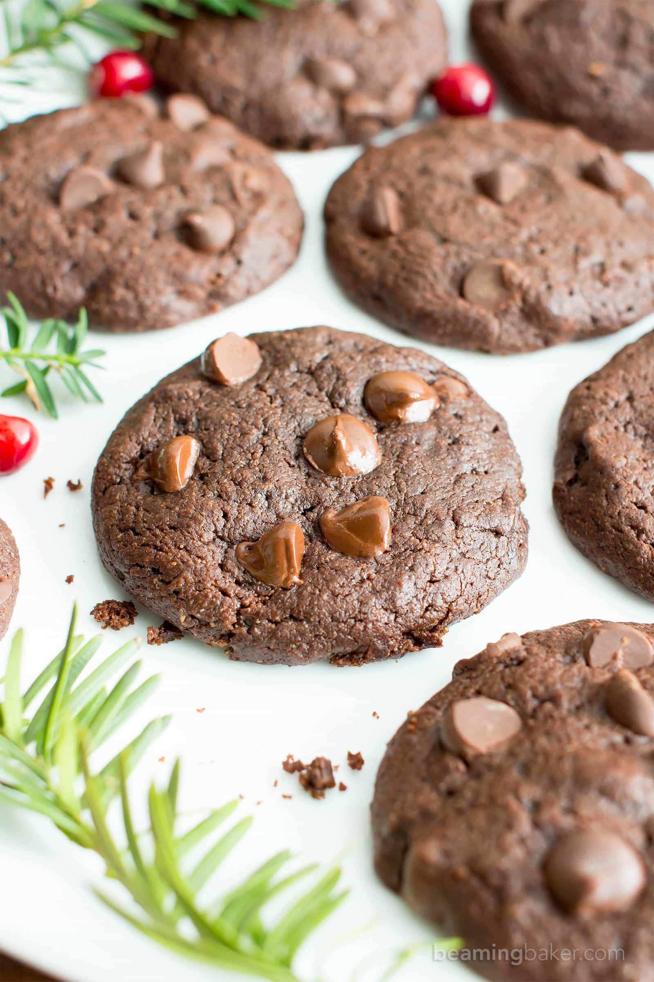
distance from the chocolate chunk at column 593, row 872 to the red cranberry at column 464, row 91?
16.1 cm
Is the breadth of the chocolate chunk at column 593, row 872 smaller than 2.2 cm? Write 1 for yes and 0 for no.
1
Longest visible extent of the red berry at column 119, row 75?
1.3 cm
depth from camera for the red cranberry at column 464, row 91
26.2 cm
